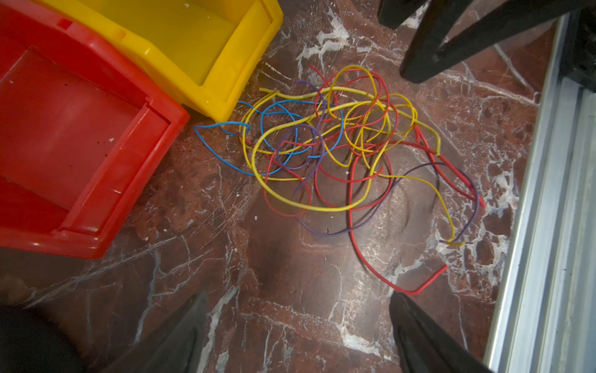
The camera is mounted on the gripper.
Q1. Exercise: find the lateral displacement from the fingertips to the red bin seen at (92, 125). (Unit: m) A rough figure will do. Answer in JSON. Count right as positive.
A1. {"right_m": -0.18}

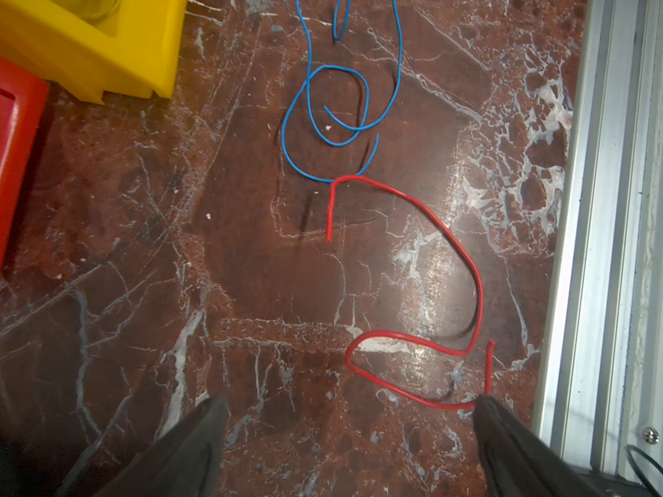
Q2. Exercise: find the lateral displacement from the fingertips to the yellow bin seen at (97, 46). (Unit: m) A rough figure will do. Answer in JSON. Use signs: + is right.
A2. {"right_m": -0.12}

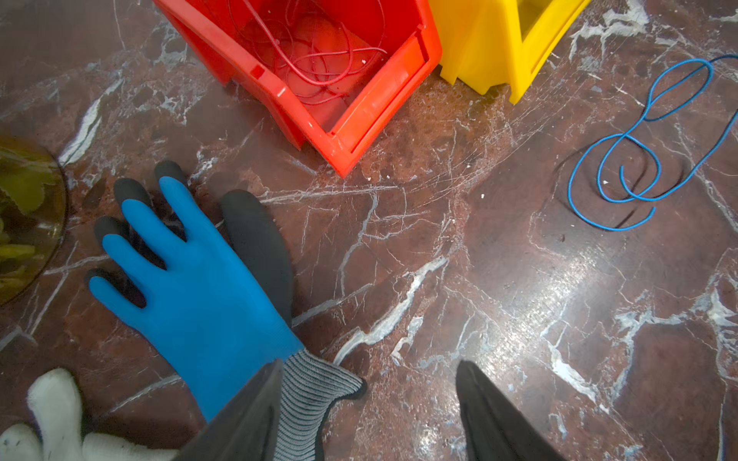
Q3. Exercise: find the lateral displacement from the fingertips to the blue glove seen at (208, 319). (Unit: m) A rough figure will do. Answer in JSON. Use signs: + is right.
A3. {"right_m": -0.10}

